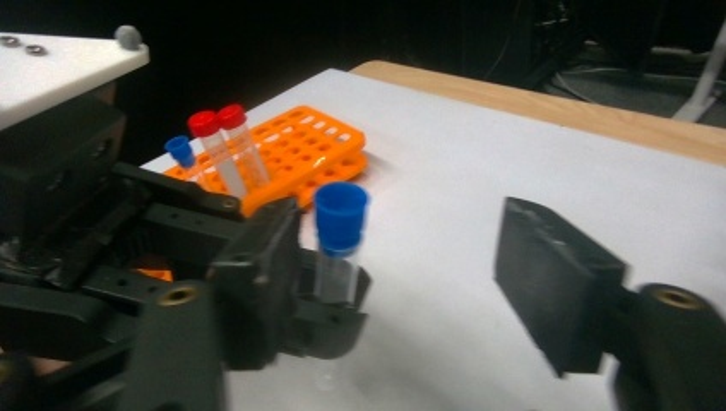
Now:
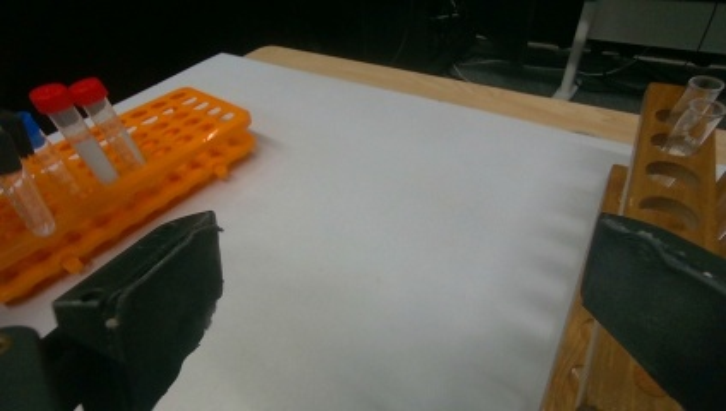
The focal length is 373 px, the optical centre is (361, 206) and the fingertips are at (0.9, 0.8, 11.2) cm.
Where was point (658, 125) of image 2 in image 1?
out of view
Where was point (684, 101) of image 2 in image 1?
out of view
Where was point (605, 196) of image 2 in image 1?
out of view
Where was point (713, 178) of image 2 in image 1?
out of view
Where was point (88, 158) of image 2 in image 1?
[222, 172]
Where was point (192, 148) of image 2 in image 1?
[311, 168]
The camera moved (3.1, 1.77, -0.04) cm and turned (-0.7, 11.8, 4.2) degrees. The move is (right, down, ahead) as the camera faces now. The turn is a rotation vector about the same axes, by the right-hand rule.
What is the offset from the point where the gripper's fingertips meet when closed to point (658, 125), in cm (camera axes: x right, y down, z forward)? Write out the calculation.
Same point in image 1: out of view, so can't triangulate
Depth ≈ 21.5 cm
Right of the camera ≈ 17.3 cm
Down from the camera ≈ -4.7 cm
Offset = (right, down, depth) - fingertips = (17.3, -4.7, 21.5) - (0.9, 0.8, 11.2) = (16.4, -5.5, 10.3) cm
Between the fingers? no
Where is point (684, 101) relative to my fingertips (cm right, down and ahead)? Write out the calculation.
Same point in image 1: out of view, so can't triangulate
Depth ≈ 20.5 cm
Right of the camera ≈ 17.9 cm
Down from the camera ≈ -5.8 cm
Offset = (right, down, depth) - fingertips = (17.9, -5.8, 20.5) - (0.9, 0.8, 11.2) = (17.0, -6.6, 9.3) cm
Between the fingers? no
